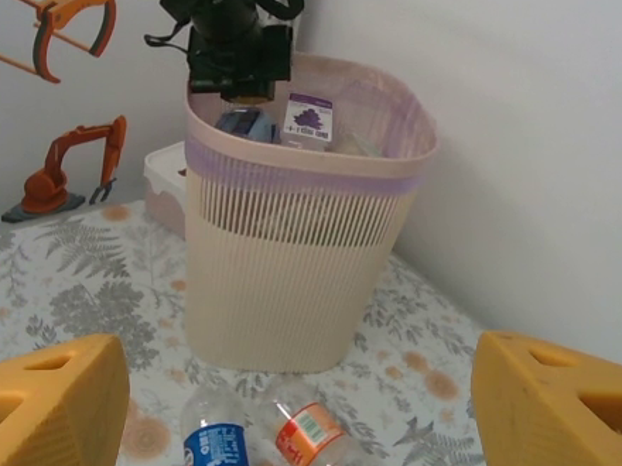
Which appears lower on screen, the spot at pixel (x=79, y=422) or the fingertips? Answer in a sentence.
In the 2D image, the spot at pixel (x=79, y=422) appears lower than the fingertips.
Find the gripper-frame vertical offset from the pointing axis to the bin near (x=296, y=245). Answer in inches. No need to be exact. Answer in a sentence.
It's 9 inches down in the gripper's frame.
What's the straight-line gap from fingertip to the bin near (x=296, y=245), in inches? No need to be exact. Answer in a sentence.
I'd put it at 17 inches.
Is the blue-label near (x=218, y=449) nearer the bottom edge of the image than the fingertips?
Yes.
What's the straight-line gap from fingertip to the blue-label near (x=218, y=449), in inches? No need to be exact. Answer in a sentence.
I'd put it at 18 inches.
